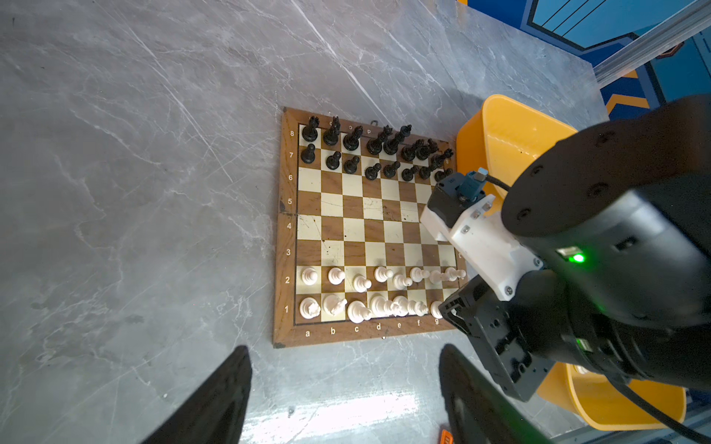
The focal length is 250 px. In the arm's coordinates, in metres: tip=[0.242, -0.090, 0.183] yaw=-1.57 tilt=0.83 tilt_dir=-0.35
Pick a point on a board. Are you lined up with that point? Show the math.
Board: at (349, 224)
Spot straight below the gripper: (284, 324)
Error right in the image ~ 0.065 m
Error up in the image ~ 0.097 m
Image right, in the arm's axes = (cos(yaw), sin(yaw)) = (cos(-1.57), sin(-1.57)) = (0.001, -1.000)
Image up, in the arm's axes = (-sin(yaw), cos(yaw)) = (1.000, 0.001)
Move = error right * image right + error up * image up = 0.065 * (0.001, -1.000) + 0.097 * (1.000, 0.001) = (0.097, -0.065) m
Goal = tip + move = (0.242, -0.090) + (0.097, -0.065) = (0.339, -0.155) m
Length of the move = sqrt(0.097**2 + (-0.065)**2) = 0.117 m
Lined up (within 0.02 m)? 0.117 >= 0.02, so no
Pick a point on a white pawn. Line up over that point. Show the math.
White pawn: at (383, 273)
Spot straight below the gripper: (284, 324)
Error right in the image ~ 0.101 m
Error up in the image ~ 0.046 m
Image right, in the arm's axes = (cos(yaw), sin(yaw)) = (cos(-1.57), sin(-1.57)) = (0.001, -1.000)
Image up, in the arm's axes = (-sin(yaw), cos(yaw)) = (1.000, 0.001)
Move = error right * image right + error up * image up = 0.101 * (0.001, -1.000) + 0.046 * (1.000, 0.001) = (0.046, -0.101) m
Goal = tip + move = (0.242, -0.090) + (0.046, -0.101) = (0.288, -0.191) m
Length of the move = sqrt(0.046**2 + (-0.101)**2) = 0.111 m
Already lined up (within 0.02 m)? 0.111 >= 0.02, so no
